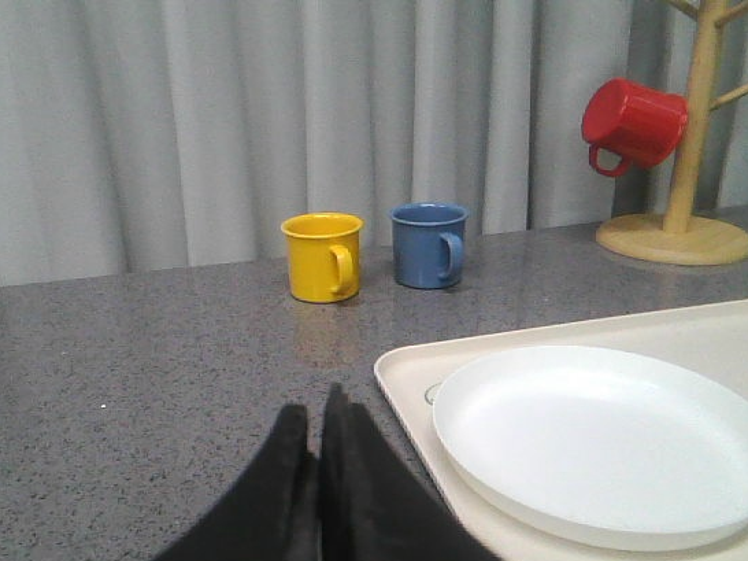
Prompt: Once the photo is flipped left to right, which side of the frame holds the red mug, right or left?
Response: left

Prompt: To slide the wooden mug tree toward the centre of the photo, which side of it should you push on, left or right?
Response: right

